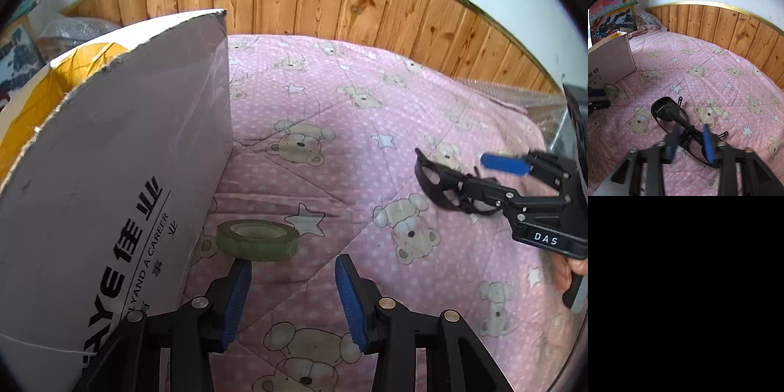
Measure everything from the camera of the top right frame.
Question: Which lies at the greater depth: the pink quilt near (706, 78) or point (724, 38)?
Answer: Point (724, 38)

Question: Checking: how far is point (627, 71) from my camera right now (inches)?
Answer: ~8.6 inches

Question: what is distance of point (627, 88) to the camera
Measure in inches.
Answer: ~7.9 inches

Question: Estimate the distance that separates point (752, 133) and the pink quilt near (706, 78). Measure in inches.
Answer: ~6.8 inches

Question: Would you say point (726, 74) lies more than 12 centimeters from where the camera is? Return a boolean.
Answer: True

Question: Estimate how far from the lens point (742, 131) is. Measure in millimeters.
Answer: ~148 millimeters

